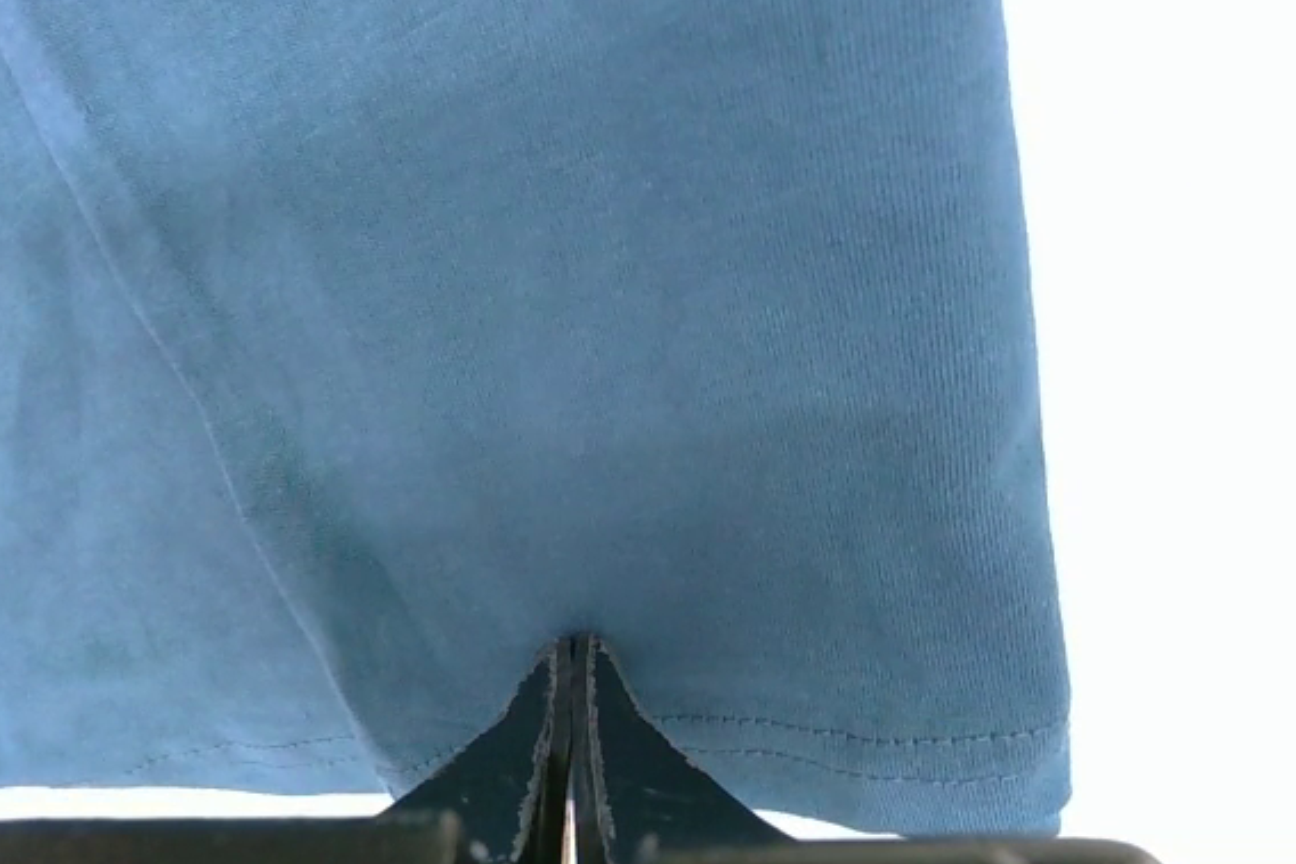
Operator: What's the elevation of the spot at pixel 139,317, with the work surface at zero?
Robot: It's 0.0 inches up.
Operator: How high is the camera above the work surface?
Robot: It's 4.4 inches up.
